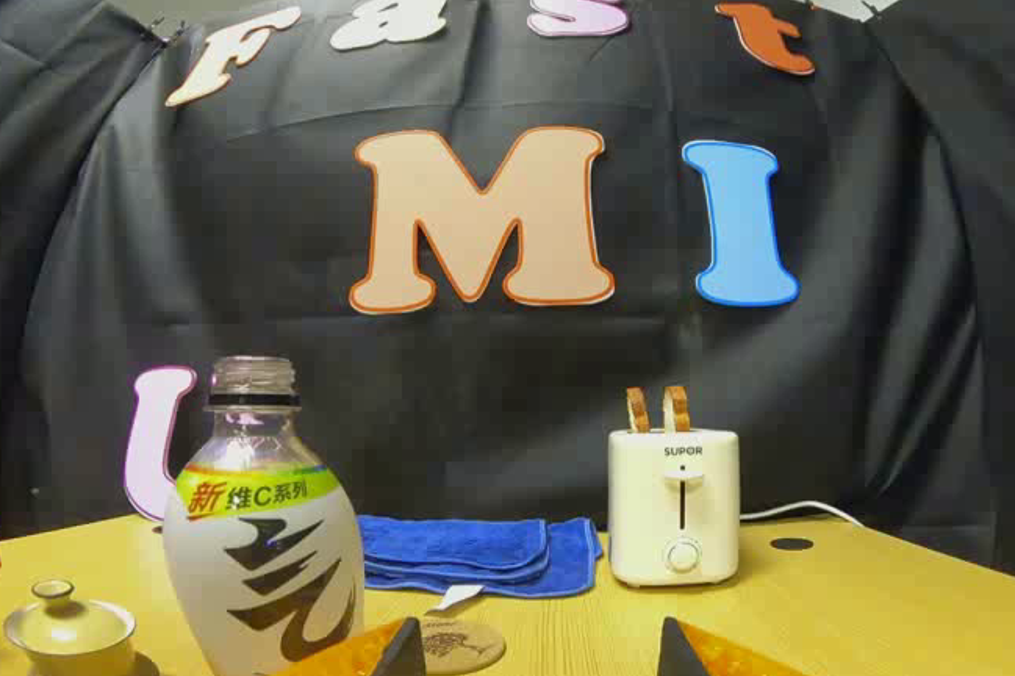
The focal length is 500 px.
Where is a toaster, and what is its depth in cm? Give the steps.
Pixel: (674, 504)
Edges: (609, 506), (738, 506)
Size in pixels = 738 - 609 = 129 px
Physical size ≈ 11.6 cm
Distance = focal length · physical size / size in pixels = 500 · 11.6 / 129 = 45.0 cm
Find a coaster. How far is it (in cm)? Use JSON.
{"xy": [463, 643], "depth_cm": 31.7}
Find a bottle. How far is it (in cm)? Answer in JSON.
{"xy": [265, 542], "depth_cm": 12.0}
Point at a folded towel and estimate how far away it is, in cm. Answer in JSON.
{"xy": [476, 554], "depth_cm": 48.5}
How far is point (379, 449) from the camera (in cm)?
64.7
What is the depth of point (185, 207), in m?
0.599
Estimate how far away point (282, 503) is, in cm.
12.7
